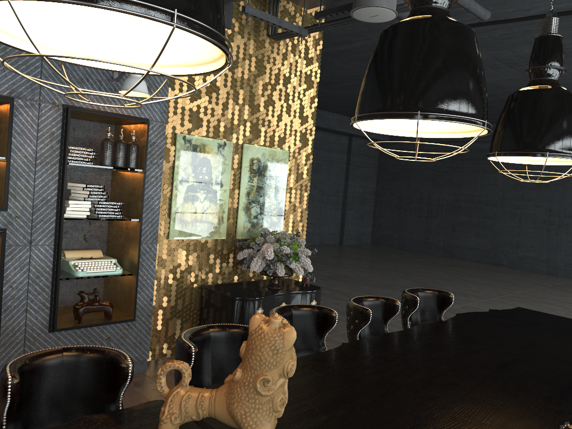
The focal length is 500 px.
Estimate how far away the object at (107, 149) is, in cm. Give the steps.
Opposite edges: (108, 126), (106, 166)
Physical span ~ 34.4 cm
Span in pixels = sqrt((108 - 106)**2 + (166 - 126)**2) = 40 px
Depth = focal length * physical span / span in pixels = 500 * 34.4 / 40 = 430.0 cm
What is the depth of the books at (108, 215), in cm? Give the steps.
Opposite edges: (88, 215), (124, 216)
Physical span ~ 31.7 cm
Span in pixels = sqrt((124 - 88)**2 + (216 - 215)**2) = 36 px
Depth = focal length * physical span / span in pixels = 500 * 31.7 / 36 = 440.3 cm
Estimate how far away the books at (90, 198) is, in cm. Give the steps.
Opposite edges: (68, 198), (108, 198)
Physical span ~ 34.2 cm
Span in pixels = 108 - 68 = 40 px
Depth = focal length * physical span / span in pixels = 500 * 34.2 / 40 = 427.5 cm
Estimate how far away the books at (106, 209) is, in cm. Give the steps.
Opposite edges: (90, 209), (122, 209)
Physical span ~ 28.8 cm
Span in pixels = 122 - 90 = 32 px
Depth = focal length * physical span / span in pixels = 500 * 28.8 / 32 = 450.0 cm
